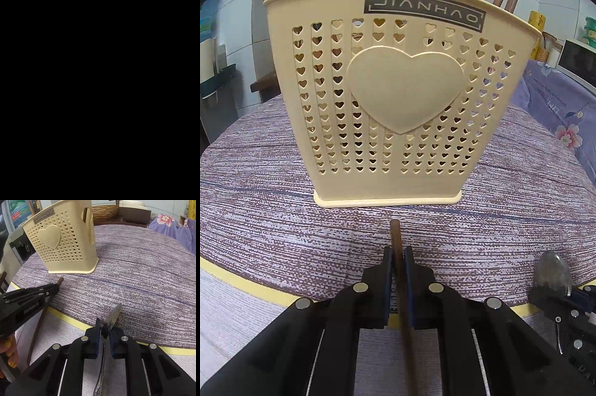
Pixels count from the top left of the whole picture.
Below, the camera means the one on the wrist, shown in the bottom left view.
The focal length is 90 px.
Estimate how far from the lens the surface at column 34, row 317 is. Roughly 15.1cm from the viewpoint.
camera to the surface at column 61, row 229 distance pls The depth is 10.8cm.
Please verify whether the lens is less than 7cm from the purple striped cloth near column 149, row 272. no
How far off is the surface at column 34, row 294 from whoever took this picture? Around 10.9cm.
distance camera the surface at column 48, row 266 20.1cm.
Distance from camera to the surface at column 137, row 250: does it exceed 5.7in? yes
